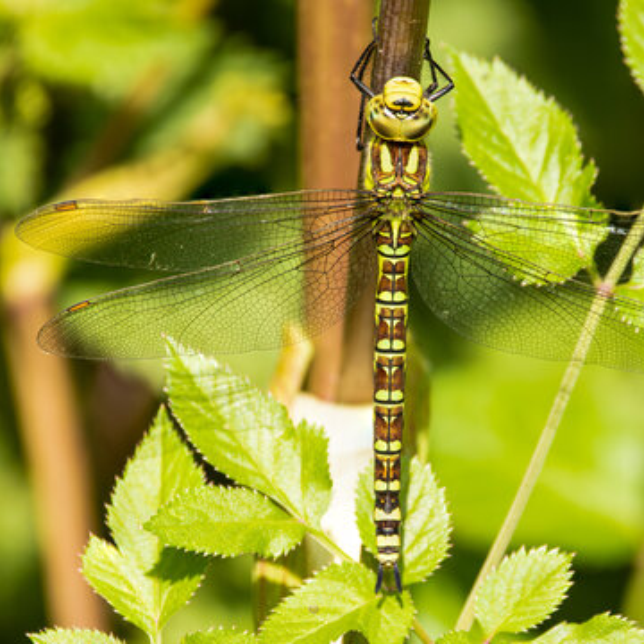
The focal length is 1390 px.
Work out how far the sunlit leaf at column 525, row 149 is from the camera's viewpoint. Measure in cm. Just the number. 17.0
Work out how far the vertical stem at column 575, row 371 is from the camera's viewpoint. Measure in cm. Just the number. 16.7
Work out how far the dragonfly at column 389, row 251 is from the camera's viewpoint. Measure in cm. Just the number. 21.5
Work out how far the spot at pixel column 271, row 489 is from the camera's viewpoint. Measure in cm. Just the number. 15.8
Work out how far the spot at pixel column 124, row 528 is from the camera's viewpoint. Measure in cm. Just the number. 15.9
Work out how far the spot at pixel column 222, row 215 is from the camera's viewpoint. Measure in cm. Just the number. 20.5
